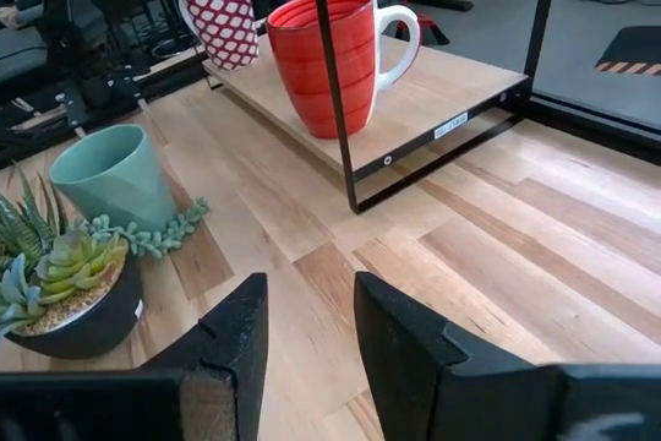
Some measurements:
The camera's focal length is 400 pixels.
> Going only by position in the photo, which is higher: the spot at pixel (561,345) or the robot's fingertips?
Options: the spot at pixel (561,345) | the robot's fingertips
the robot's fingertips
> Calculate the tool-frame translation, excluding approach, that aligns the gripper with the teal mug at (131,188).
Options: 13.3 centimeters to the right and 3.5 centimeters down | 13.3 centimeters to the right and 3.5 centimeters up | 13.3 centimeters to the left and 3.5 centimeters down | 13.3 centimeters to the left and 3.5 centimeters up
13.3 centimeters to the left and 3.5 centimeters down
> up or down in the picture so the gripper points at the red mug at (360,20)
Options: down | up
up
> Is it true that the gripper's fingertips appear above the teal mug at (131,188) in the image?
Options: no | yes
no
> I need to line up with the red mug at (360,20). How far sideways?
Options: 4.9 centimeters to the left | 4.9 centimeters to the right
4.9 centimeters to the right
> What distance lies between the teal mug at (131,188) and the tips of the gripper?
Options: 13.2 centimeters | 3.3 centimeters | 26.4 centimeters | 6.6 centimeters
26.4 centimeters
